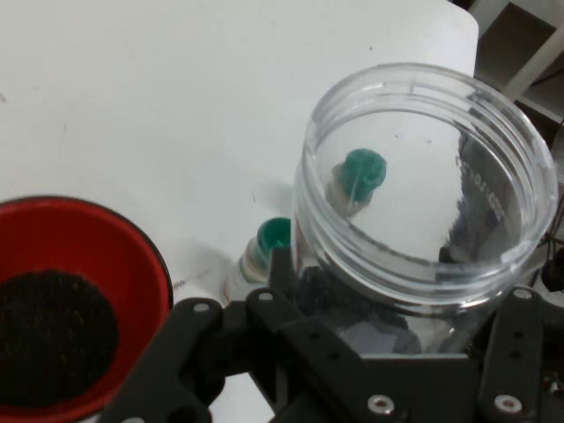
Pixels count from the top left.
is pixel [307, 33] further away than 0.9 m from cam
no
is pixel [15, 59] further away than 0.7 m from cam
no
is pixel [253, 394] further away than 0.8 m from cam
no
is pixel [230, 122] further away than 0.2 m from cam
yes
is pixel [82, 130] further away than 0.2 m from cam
yes
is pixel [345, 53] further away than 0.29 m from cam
yes
